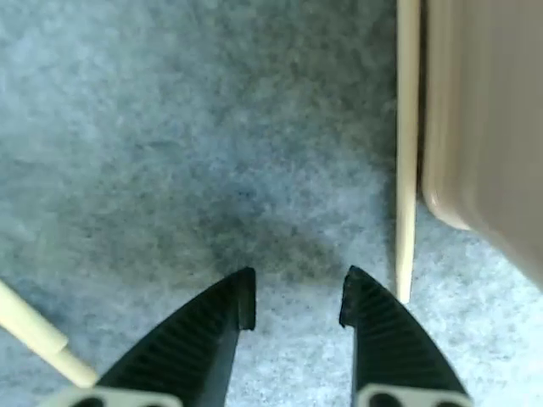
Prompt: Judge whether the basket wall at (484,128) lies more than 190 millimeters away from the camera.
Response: nope

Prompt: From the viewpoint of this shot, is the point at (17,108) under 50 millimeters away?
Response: nope

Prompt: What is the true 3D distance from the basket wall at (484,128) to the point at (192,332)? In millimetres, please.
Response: 85 millimeters or so.

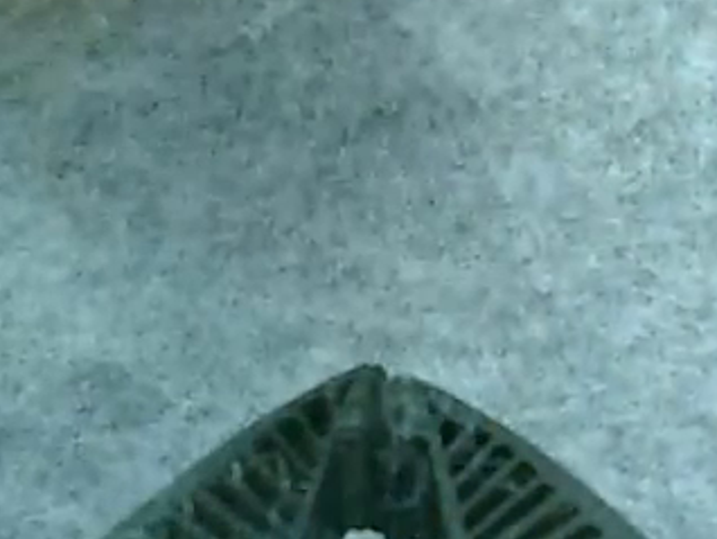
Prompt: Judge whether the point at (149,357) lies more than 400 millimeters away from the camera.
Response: nope

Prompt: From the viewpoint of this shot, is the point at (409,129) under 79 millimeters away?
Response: nope

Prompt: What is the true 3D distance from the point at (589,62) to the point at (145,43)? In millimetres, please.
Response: 82 millimeters or so.

